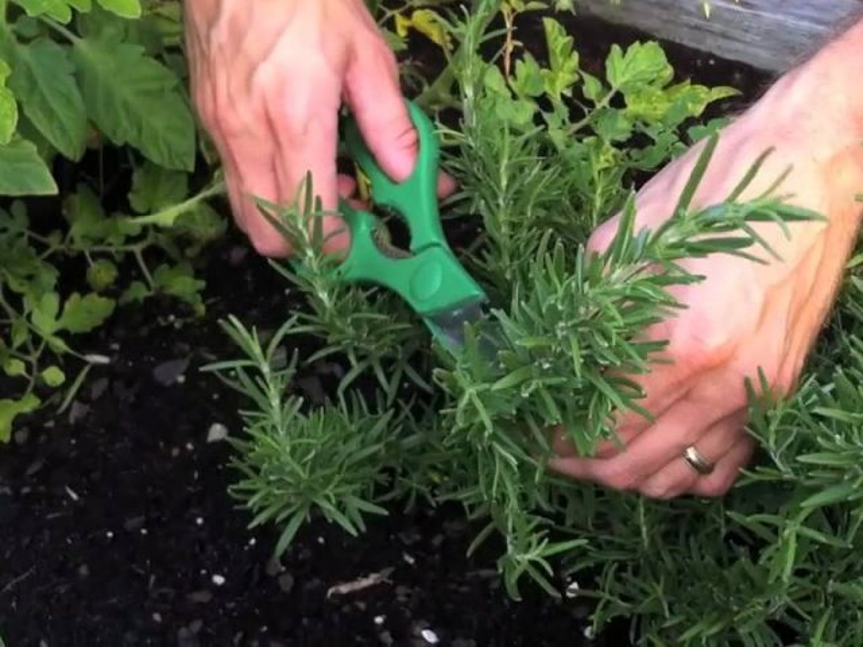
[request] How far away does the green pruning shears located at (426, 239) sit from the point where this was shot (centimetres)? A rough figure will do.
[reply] 96 centimetres
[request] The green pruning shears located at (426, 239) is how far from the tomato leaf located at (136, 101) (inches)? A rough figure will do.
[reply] 7 inches
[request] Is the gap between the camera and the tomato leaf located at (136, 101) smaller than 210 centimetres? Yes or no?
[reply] yes
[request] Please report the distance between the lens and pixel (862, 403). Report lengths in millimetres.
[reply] 859 millimetres
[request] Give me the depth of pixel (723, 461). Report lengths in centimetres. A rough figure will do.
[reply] 94 centimetres
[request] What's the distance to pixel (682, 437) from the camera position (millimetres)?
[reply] 920 millimetres
